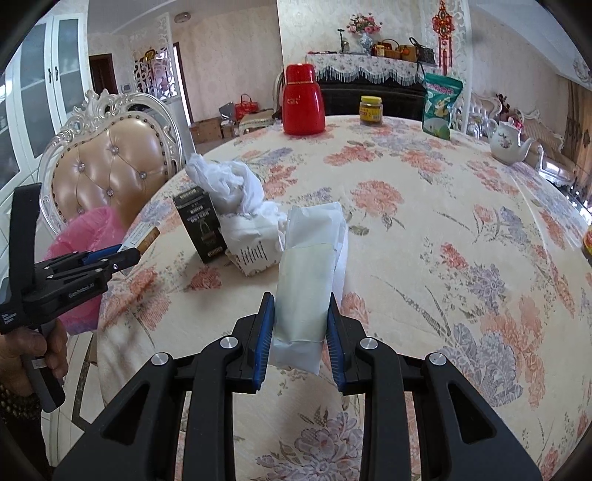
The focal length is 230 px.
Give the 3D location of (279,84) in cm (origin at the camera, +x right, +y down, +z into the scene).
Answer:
(-21.7, -192.8, 225.4)

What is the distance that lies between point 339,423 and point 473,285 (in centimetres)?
21.1

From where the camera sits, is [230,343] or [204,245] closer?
[230,343]

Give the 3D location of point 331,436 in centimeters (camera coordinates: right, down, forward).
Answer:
(2.5, 14.3, 12.3)

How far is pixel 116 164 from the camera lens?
1.564 feet

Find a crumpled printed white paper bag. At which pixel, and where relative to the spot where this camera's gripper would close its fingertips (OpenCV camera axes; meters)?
(252, 241), offset (-0.048, -0.040, 0.103)

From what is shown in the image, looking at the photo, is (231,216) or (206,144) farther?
(206,144)

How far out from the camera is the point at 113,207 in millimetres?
515

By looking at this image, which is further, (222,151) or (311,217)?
(222,151)

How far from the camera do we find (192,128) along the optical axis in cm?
336.2

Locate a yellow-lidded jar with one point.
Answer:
(370, 110)

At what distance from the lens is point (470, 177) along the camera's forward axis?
41.0 cm

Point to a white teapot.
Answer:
[509,143]

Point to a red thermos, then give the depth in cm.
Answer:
(302, 100), 57.7 cm

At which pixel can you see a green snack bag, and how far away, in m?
[440, 107], 0.570 m

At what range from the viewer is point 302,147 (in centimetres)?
56.4

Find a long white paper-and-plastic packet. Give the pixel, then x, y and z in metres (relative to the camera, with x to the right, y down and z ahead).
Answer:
(311,274), at (0.007, 0.015, 0.116)

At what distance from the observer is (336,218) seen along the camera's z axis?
126 mm

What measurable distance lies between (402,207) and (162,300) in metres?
0.362

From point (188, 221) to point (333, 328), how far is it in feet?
0.663

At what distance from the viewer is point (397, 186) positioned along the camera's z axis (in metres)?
0.380

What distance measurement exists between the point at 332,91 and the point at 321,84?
6.99 inches

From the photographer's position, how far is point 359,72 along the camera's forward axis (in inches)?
71.80
